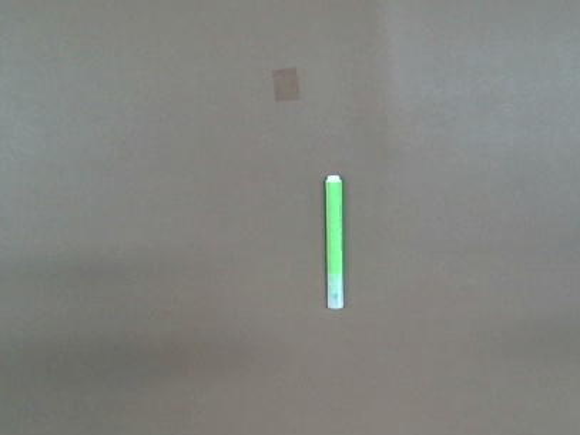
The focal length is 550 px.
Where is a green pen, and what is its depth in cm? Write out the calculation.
Pixel: (334, 183)
Opposite edges: (333, 176), (335, 308)
Apparent size = sqrt((335 - 333)^2 + (308 - 176)^2) = 132 px
True size: about 13.3 cm
Distance from the camera = focal length * true size / apparent size = 550 * 13.3 / 132 = 55.4 cm
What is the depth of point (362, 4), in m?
0.52
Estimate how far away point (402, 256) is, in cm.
55.8
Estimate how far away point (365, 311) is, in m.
0.57
